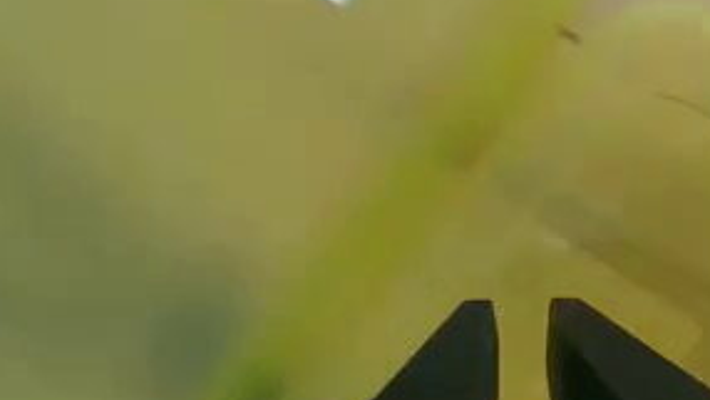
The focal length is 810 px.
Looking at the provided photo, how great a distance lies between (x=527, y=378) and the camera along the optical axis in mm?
205

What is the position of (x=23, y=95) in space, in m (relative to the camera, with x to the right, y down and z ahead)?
(-0.105, -0.033, 0.274)

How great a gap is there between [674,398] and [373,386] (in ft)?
0.51

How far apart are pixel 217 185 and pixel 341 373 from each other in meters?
0.07

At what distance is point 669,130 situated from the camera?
19.0cm

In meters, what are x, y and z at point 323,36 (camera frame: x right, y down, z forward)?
(-0.008, -0.046, 0.230)

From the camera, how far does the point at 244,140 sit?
0.790 feet

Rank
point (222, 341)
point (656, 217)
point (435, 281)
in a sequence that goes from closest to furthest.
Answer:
point (656, 217), point (435, 281), point (222, 341)

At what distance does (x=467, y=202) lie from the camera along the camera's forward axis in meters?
0.21

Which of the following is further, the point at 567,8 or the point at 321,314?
the point at 321,314

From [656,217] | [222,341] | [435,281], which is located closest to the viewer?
[656,217]

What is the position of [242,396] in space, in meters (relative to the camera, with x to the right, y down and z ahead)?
(-0.032, 0.057, 0.241)

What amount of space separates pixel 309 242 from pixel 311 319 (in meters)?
0.02

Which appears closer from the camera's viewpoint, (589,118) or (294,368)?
(589,118)

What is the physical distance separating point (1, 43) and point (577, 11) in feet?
0.61

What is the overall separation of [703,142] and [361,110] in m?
0.09

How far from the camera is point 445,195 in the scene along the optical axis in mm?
215

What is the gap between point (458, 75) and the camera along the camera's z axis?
0.21 meters

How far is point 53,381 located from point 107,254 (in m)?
0.05

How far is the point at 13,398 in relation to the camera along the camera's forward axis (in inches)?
10.85

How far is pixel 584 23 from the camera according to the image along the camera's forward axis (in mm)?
199

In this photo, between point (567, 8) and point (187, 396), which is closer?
point (567, 8)

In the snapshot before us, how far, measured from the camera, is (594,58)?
198 millimetres
